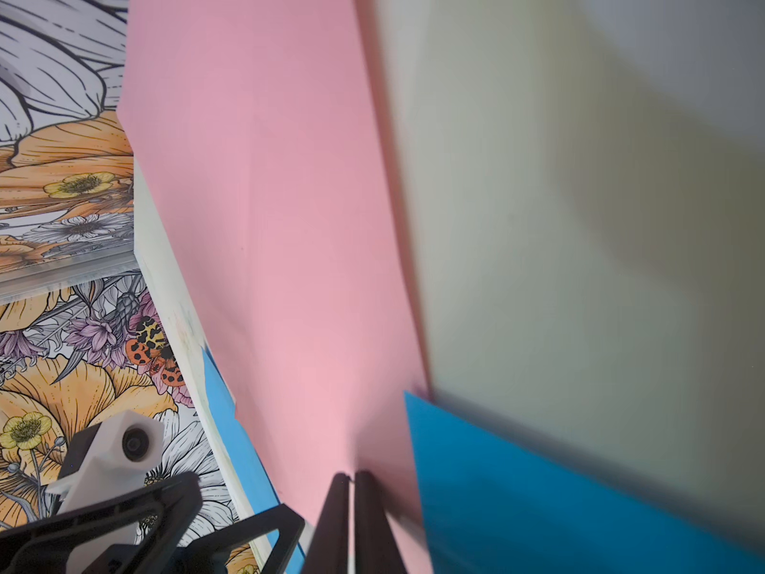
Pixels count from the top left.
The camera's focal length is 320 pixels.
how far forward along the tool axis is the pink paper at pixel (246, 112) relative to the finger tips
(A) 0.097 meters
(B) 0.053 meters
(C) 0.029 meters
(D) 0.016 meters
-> (C)
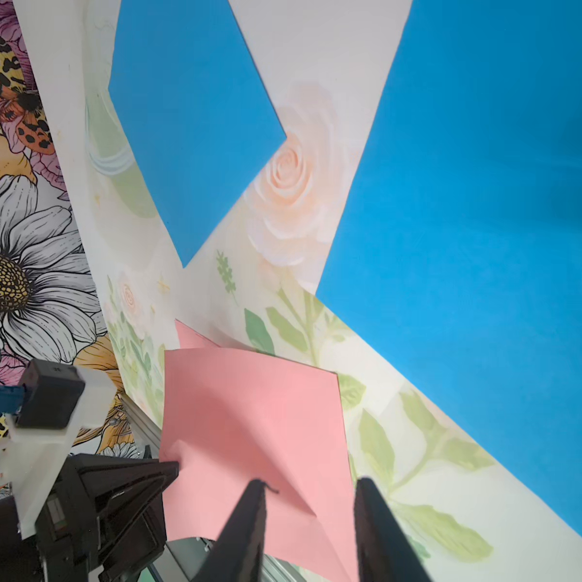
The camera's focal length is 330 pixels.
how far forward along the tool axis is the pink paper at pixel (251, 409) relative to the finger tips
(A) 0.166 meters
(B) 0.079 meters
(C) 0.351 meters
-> (A)
